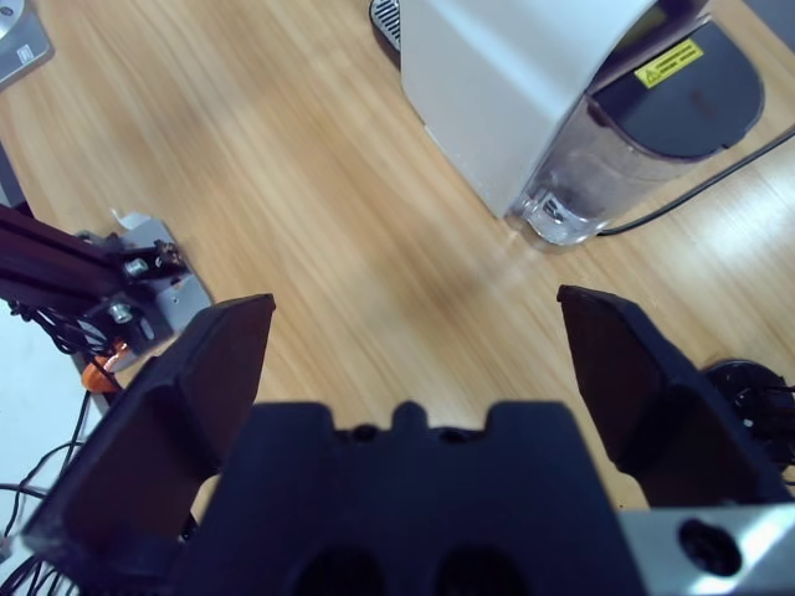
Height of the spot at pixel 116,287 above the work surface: 5.0 cm
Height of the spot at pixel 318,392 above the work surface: 0.0 cm
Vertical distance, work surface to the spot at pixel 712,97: 16.7 cm
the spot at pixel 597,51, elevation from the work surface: 18.5 cm
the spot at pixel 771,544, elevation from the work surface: 29.4 cm
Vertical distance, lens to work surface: 34.0 cm
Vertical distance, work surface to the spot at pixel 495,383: 0.0 cm
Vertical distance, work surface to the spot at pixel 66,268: 9.8 cm
